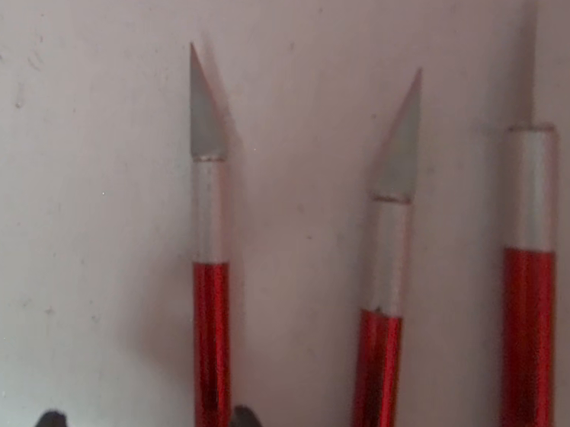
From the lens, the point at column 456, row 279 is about 4.5 in away.
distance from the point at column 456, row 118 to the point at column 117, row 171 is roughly 2.9 in
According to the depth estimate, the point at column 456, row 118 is 4.4 in from the camera.
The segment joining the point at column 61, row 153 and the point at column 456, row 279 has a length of 3.5 in.
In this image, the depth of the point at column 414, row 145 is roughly 4.4 in.
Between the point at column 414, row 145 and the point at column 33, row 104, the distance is 3.4 in.
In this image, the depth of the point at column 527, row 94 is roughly 4.4 in.
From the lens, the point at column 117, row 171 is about 4.6 in away.
